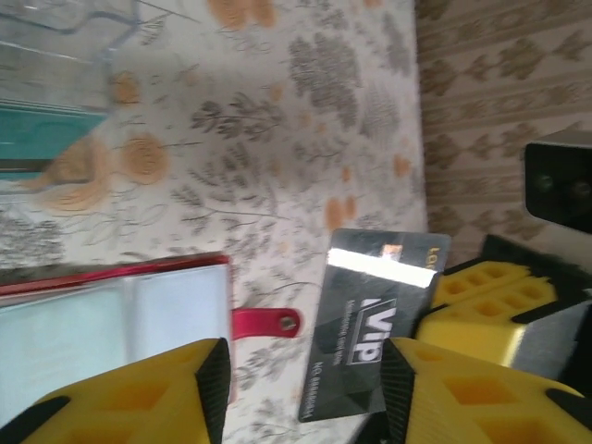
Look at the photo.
right shift needed to reach the tray seen at x=55, y=38? (yes/no) No.
how much further does the gripper need to advance to be level with the tray seen at x=55, y=38
Give it in centimetres. Round it. About 12 cm.
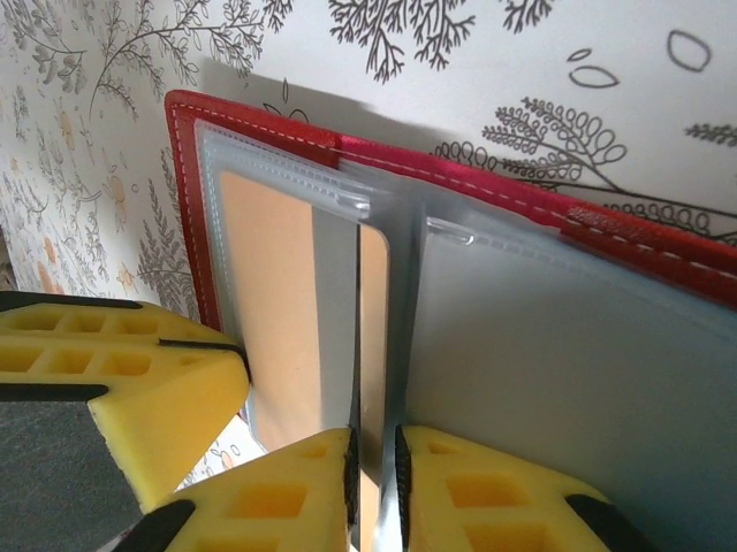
right shift needed to reach the top sleeve seen at x=271, y=312? (yes/no) No.
how much further does the gripper need to advance to be level with the top sleeve seen at x=271, y=312
Give it in centimetres. Round it. About 2 cm.
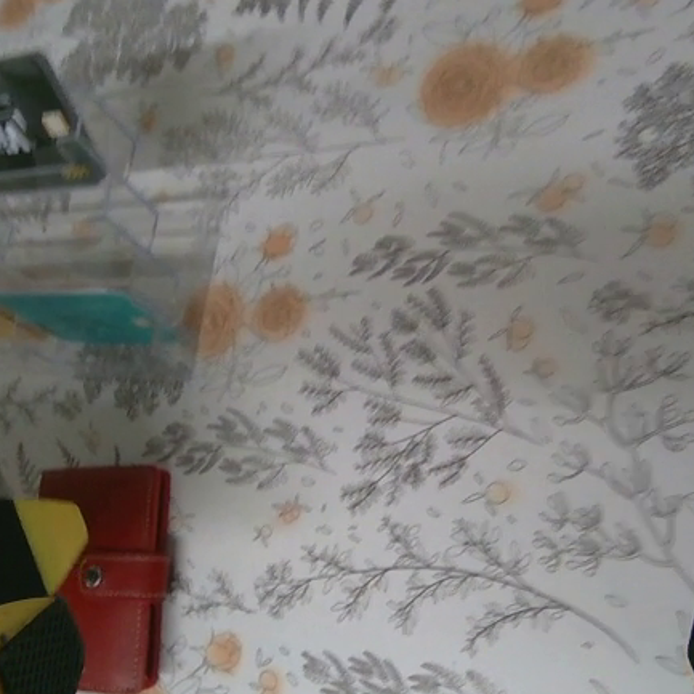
right shift needed to reach the green card seen at x=79, y=313? (yes/no) No.
how much further does the gripper need to advance to be level with the black card seen at x=4, y=125
Give it in centimetres. Round it. About 23 cm.
